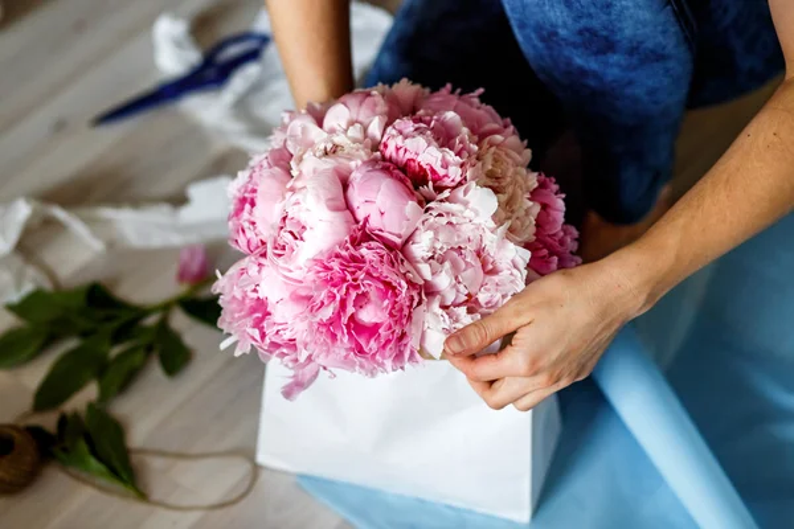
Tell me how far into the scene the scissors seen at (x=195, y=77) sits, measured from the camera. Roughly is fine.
roughly 1.4m
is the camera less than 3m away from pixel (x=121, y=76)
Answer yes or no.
yes
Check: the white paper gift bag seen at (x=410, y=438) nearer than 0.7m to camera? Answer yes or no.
no
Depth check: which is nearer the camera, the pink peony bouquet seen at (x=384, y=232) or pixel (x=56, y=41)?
the pink peony bouquet seen at (x=384, y=232)
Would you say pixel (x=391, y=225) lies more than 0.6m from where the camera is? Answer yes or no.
yes
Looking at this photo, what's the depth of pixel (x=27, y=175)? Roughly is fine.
roughly 1.3m
